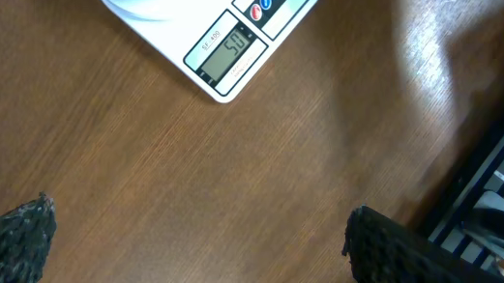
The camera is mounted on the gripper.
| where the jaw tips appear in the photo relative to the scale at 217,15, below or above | Below. |
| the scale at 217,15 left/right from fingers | Right 1.1 cm. |
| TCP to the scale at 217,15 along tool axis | 24.2 cm. |
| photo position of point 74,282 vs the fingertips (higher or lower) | Lower. |
